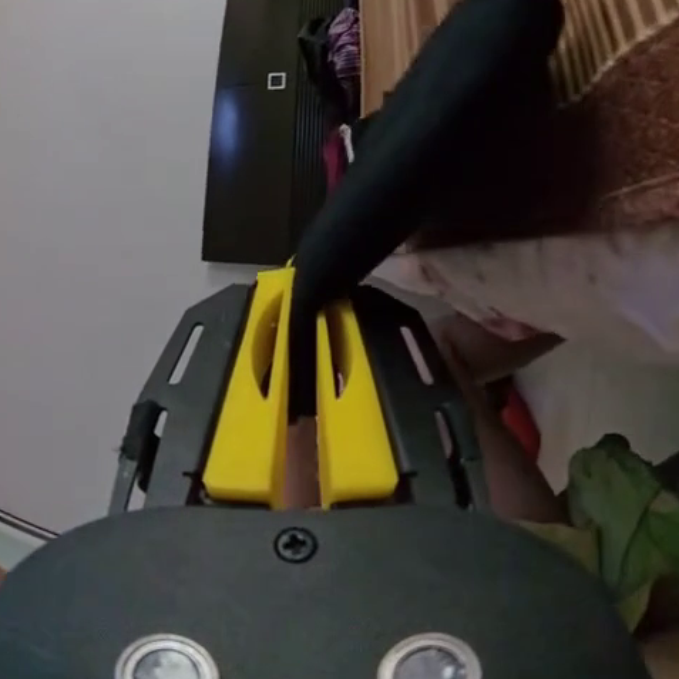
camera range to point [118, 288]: 63.7 inches
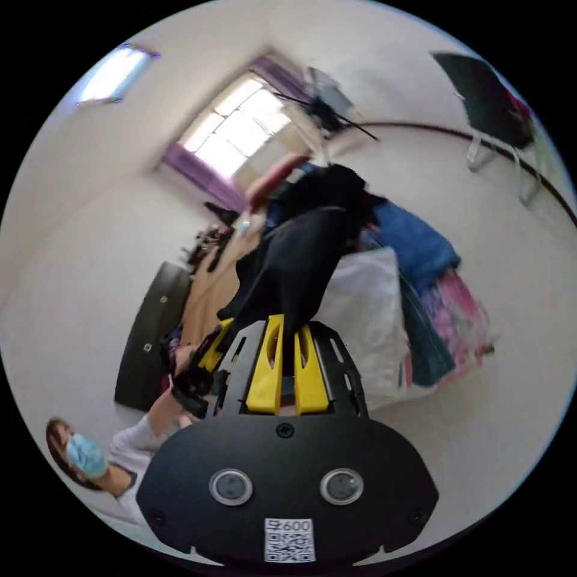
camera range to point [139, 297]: 69.8 inches
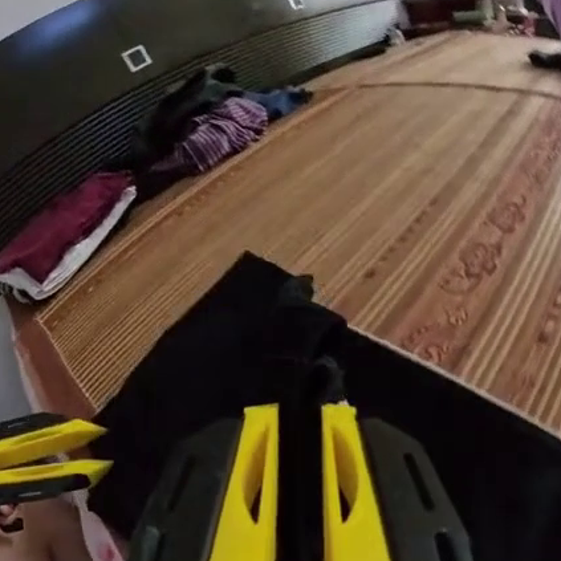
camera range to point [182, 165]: 36.6 inches
